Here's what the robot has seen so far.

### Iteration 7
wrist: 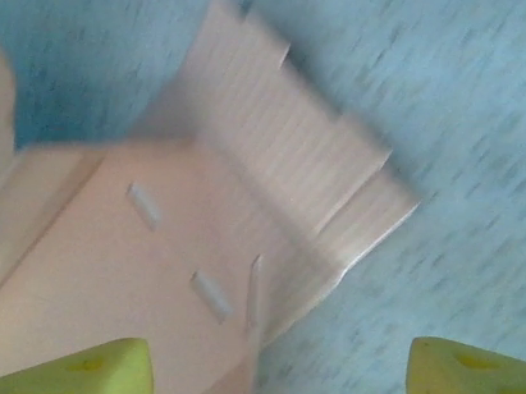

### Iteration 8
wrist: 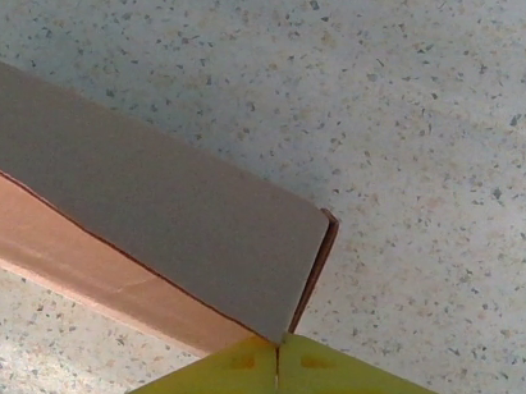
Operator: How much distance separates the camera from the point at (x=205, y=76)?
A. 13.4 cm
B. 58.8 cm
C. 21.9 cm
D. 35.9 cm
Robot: C. 21.9 cm
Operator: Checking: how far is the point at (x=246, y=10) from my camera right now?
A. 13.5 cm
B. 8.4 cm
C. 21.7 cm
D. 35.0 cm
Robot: C. 21.7 cm
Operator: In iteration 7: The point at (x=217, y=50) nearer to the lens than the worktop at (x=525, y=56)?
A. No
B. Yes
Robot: A. No
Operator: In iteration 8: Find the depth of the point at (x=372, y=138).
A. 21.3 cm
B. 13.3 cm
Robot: A. 21.3 cm
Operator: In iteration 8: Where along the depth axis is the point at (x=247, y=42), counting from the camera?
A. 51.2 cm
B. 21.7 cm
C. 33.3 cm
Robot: B. 21.7 cm
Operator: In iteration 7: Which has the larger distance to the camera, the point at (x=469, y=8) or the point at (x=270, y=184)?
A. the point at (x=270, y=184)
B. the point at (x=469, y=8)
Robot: A. the point at (x=270, y=184)
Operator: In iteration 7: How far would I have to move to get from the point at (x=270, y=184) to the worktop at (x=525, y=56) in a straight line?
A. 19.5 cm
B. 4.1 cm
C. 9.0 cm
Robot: C. 9.0 cm
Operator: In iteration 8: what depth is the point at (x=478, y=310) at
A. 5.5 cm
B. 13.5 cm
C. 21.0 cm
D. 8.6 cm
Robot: C. 21.0 cm
